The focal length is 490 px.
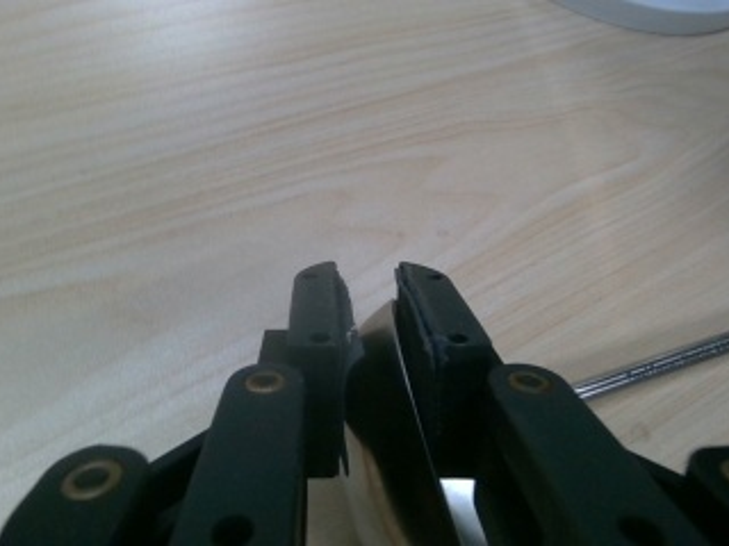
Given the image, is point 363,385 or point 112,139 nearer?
point 363,385

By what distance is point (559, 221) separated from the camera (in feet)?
0.602

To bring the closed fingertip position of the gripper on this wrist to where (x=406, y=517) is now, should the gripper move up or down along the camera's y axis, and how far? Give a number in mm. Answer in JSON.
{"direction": "down", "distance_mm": 33}

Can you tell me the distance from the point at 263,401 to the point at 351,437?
0.088 ft

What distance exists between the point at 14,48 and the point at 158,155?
2.53 inches

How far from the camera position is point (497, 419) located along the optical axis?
6.9cm

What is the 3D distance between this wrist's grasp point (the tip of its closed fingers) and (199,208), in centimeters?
6.8

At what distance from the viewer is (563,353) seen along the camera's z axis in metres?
0.162

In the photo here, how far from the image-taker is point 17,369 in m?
0.117

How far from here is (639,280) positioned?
18.2 cm

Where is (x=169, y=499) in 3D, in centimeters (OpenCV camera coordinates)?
(-2.5, 2.9, 6.0)

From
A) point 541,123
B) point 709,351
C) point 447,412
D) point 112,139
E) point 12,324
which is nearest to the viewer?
point 447,412

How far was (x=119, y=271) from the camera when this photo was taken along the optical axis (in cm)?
13.4

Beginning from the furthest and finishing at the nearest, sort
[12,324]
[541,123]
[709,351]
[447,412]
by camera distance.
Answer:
[541,123], [709,351], [12,324], [447,412]

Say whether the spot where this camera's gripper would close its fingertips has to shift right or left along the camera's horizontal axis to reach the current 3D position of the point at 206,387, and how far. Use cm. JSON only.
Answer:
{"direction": "left", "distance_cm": 4.2}

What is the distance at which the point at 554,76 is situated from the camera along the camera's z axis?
216 mm

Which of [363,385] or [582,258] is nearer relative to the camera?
[363,385]

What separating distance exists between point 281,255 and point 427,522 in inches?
3.57

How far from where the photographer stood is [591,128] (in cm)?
20.8

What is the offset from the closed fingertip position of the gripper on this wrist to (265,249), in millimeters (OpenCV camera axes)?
(-30, -14, 36)

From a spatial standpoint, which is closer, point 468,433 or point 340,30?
point 468,433

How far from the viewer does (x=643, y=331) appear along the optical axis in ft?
0.569

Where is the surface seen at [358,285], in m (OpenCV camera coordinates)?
(-0.002, 0.004, 0.152)

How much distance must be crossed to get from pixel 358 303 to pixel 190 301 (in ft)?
0.161

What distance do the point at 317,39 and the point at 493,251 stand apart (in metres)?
0.106

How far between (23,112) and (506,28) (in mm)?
194

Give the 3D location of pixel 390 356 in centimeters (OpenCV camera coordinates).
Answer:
(0.4, 1.5, 9.0)
